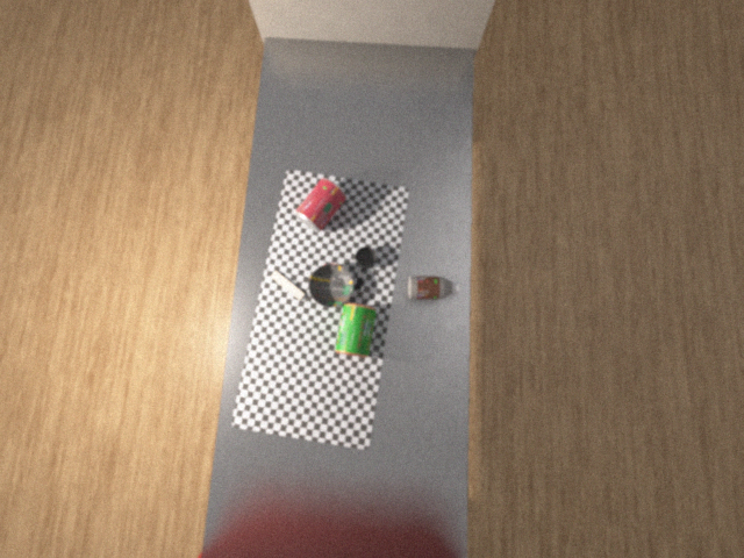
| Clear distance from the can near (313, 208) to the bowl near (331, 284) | 0.08m |
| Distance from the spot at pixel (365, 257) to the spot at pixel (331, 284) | 0.10m |
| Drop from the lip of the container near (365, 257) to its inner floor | 0.02m |
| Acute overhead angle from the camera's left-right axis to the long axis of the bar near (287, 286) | 39 deg |
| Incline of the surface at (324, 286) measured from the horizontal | 1 deg |
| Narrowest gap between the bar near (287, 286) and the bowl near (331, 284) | 0.02m |
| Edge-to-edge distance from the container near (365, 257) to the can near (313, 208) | 0.10m |
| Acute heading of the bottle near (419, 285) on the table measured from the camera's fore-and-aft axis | 89 deg |
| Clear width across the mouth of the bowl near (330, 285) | 0.10m |
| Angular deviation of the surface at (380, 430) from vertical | 90 deg |
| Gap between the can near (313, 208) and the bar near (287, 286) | 0.13m |
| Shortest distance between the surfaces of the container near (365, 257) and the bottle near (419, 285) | 0.09m |
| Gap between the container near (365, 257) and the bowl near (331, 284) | 0.03m |
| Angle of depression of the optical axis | 80 deg |
